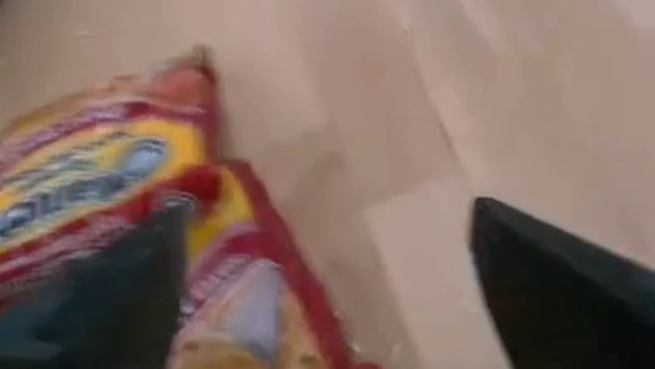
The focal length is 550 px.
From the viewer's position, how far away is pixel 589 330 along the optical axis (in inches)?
3.00

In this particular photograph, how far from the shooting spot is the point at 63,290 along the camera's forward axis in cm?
6.9

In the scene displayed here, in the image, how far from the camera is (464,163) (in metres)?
0.249

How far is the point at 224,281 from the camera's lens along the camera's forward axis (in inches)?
7.05

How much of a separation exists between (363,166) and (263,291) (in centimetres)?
9.8

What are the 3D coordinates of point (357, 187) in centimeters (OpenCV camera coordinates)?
(1.3, 0.1, 25.5)

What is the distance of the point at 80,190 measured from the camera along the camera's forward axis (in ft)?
0.645

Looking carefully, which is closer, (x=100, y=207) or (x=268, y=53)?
(x=100, y=207)

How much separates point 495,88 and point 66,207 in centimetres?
19.2

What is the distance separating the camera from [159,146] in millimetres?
204

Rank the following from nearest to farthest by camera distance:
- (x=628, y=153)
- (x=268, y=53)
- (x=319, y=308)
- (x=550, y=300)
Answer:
(x=550, y=300), (x=319, y=308), (x=628, y=153), (x=268, y=53)

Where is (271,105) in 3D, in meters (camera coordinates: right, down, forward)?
(-0.029, -0.041, 0.283)

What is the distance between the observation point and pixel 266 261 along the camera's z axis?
18.5cm

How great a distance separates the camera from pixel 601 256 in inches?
3.37

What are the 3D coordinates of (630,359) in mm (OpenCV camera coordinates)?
(35, 20, 70)

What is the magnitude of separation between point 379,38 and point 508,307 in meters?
0.214

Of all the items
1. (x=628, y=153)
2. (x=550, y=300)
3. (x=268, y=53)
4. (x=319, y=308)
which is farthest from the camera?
(x=268, y=53)

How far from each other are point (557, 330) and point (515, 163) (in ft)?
0.560

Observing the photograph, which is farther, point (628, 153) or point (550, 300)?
point (628, 153)

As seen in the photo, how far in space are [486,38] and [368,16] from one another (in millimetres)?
62

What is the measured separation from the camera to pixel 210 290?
0.178 metres

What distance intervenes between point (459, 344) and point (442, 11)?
0.535ft

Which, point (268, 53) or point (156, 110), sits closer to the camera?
point (156, 110)
